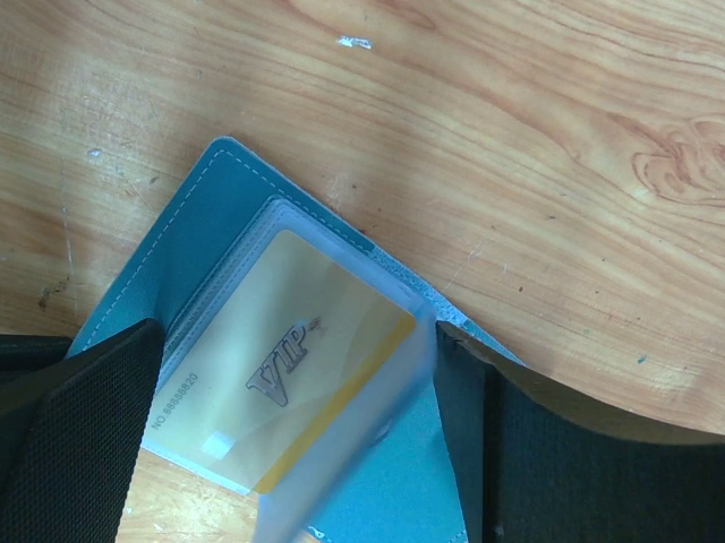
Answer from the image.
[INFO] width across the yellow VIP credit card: 0.052 m
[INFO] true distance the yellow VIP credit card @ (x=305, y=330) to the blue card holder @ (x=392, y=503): 0.075 m
